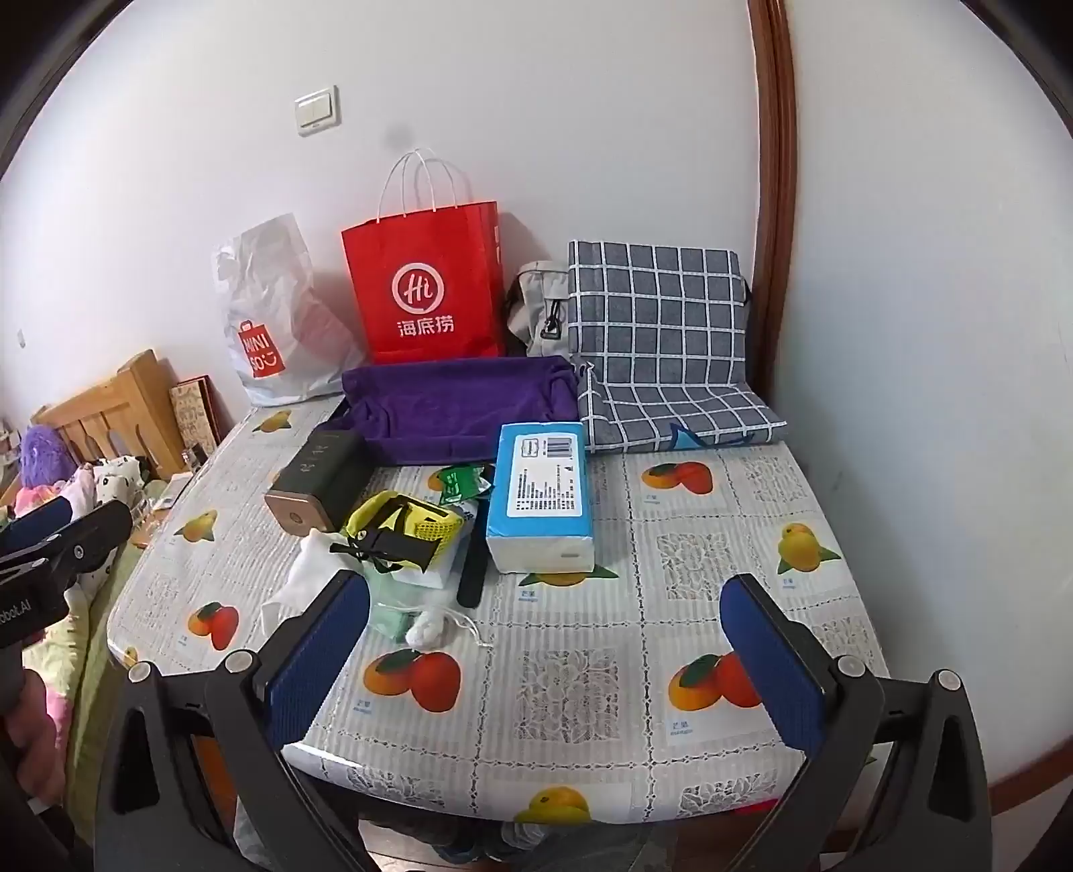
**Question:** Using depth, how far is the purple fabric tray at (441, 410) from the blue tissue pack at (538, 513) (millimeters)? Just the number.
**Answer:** 296

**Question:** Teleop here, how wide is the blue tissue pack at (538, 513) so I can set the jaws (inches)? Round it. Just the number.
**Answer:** 3

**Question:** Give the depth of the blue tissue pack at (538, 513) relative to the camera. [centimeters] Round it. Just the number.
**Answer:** 35

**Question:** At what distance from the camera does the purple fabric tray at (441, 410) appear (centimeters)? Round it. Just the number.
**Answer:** 58

